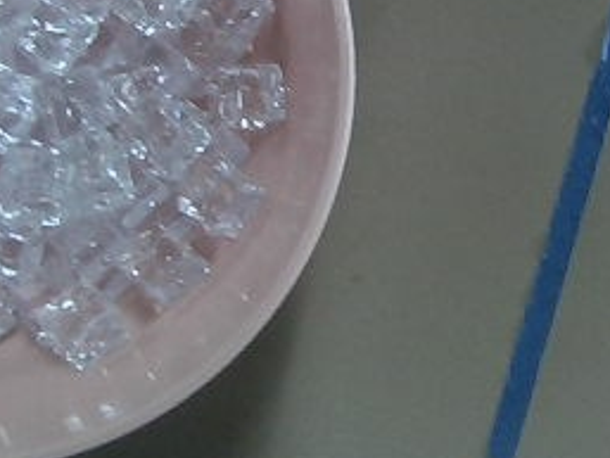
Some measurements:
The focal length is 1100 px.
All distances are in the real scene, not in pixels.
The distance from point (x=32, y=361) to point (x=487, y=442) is 15.2 cm.
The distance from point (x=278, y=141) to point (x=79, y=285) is 7.5 cm.
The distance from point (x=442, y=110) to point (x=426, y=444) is 11.4 cm.
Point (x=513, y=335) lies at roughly 37.6 cm from the camera.
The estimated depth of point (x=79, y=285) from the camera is 34.3 cm.
